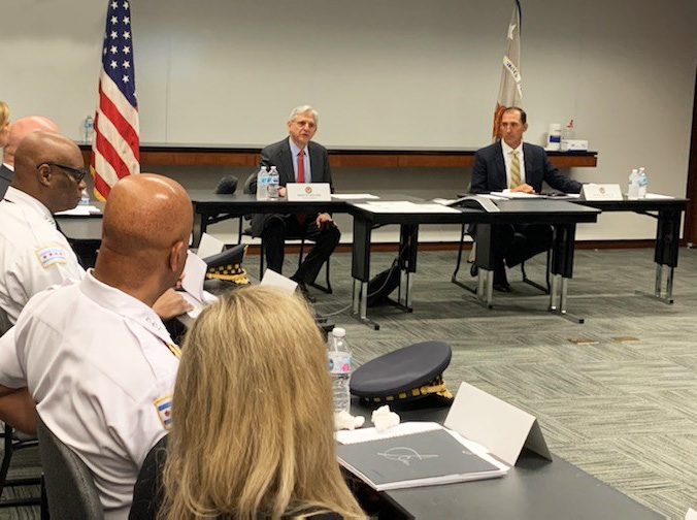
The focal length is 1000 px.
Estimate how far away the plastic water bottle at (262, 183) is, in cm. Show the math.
Edge pixels: (262, 166), (262, 200)
True span: about 22.3 cm
Apparent span = 200 - 166 = 34 px
Distance from the camera = focal length * true span / apparent span = 1000 * 22.3 / 34 = 655.9 cm
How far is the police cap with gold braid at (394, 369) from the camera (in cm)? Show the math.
Edge pixels: (351, 374), (447, 368)
True span: about 24.2 cm
Apparent span = sqrt((447 - 351)^2 + (374 - 368)^2) = 96 px
Distance from the camera = focal length * true span / apparent span = 1000 * 24.2 / 96 = 252.1 cm
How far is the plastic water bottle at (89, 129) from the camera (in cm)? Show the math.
Edge pixels: (89, 115), (88, 144)
True span: about 24.0 cm
Apparent span = sqrt((89 - 88)^2 + (144 - 115)^2) = 29 px
Distance from the camera = focal length * true span / apparent span = 1000 * 24.0 / 29 = 827.6 cm
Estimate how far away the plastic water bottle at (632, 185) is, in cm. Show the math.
Edge pixels: (634, 168), (632, 199)
True span: about 22.4 cm
Apparent span = sqrt((634 - 632)^2 + (199 - 168)^2) = 31 px
Distance from the camera = focal length * true span / apparent span = 1000 * 22.4 / 31 = 722.6 cm
